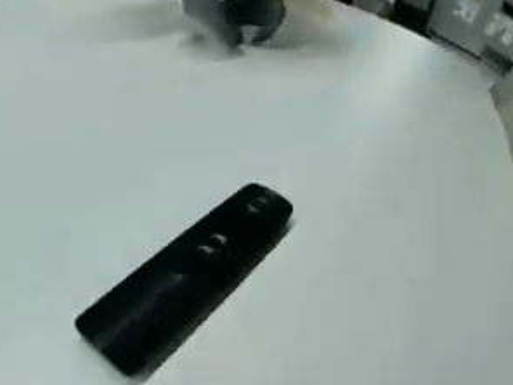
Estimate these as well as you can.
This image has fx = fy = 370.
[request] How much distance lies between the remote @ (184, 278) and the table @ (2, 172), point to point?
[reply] 162 millimetres
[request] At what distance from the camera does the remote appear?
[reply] 181 millimetres
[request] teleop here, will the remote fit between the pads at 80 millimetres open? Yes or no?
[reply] yes
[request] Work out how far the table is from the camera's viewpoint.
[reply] 228 millimetres
